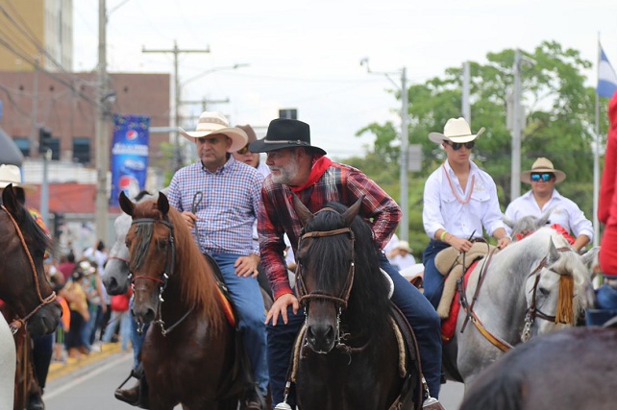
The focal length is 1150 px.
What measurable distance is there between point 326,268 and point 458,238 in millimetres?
3822

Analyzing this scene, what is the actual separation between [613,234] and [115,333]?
26974 millimetres

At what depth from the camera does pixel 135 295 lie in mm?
8071

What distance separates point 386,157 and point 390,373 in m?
61.6

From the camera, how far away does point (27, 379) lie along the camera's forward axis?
9.30 metres

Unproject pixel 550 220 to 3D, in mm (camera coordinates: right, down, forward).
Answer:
(2296, 146, 10867)

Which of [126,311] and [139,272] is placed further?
[126,311]

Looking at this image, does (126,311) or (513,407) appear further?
(126,311)

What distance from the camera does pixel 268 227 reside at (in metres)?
7.45

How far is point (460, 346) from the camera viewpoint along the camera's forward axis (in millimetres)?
9418

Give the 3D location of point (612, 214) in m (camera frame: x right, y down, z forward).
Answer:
(1.01, 0.03, 3.79)

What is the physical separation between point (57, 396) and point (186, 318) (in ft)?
31.3

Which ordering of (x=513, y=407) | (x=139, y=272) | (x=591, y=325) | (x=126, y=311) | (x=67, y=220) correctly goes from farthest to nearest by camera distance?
(x=67, y=220) > (x=126, y=311) > (x=139, y=272) > (x=591, y=325) > (x=513, y=407)

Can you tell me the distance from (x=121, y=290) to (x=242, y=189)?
1.25m

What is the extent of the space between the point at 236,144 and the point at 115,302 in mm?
13765

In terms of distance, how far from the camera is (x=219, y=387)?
882 cm

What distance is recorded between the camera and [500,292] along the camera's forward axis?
9.22m

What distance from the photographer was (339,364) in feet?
21.6

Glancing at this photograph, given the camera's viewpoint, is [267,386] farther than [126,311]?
No

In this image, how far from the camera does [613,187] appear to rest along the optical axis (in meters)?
3.92

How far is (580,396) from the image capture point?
10.6 ft

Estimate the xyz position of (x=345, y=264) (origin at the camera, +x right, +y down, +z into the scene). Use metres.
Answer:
(0.20, 0.33, 6.30)

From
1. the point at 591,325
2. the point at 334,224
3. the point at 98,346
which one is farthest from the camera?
the point at 98,346
